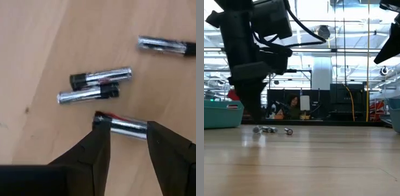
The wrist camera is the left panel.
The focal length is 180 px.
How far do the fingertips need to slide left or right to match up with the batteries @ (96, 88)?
Best guess: 22 millimeters left.

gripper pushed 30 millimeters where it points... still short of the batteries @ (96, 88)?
No.

